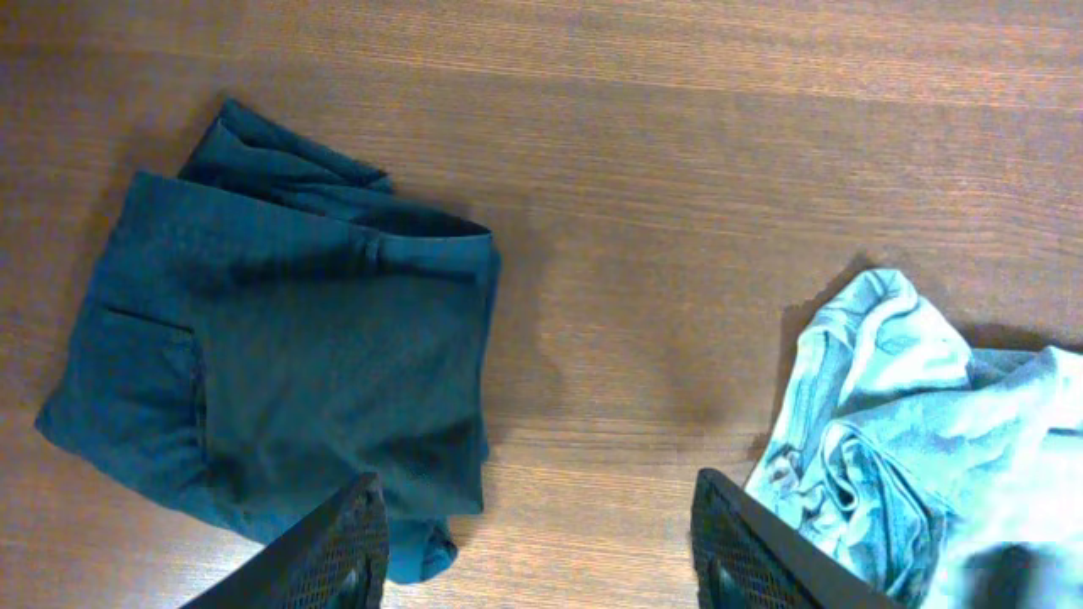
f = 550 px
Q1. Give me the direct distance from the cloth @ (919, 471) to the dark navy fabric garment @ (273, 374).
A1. About 42.2 centimeters

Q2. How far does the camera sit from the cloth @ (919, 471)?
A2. About 36.9 centimeters

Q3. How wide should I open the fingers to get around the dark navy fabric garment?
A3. About 27.3 centimeters

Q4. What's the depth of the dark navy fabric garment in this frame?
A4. About 31.8 centimeters

